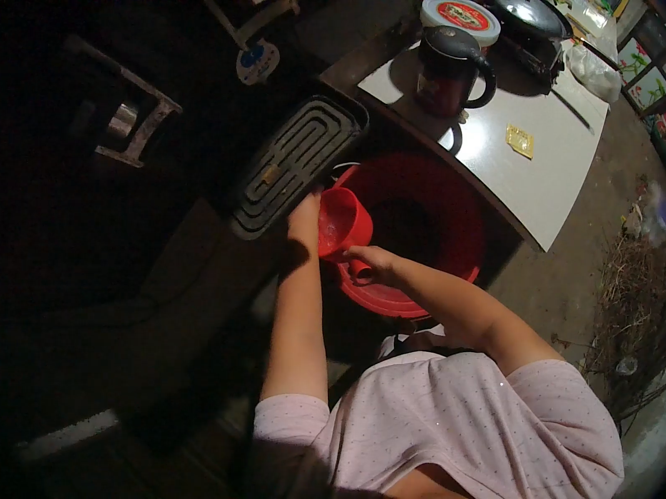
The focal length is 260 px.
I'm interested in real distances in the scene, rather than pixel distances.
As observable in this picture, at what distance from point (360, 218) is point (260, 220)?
0.349 meters

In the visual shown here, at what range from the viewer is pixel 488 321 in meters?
0.263

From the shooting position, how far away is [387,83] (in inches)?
24.34

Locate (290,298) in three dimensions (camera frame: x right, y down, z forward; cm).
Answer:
(-5.6, 6.4, 32.7)

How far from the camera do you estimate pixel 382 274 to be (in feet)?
1.430

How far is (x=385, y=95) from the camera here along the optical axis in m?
0.624

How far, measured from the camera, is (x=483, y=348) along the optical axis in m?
0.267

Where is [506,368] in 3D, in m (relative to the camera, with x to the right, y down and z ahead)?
(0.184, 0.131, 0.205)

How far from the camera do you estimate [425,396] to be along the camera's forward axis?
0.226 meters

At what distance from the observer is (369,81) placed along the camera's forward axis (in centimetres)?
63.1

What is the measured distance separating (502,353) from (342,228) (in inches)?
19.01

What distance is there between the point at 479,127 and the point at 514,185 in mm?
769

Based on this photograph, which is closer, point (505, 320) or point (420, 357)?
point (505, 320)

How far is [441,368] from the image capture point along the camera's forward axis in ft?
0.812

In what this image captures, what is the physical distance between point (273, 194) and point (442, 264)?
1473 millimetres

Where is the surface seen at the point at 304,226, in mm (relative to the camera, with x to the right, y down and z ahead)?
(-47, -38, 422)

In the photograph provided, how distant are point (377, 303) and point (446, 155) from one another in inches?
18.83

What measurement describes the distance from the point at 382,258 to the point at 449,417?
11.30 inches

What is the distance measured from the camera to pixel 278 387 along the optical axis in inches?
10.13
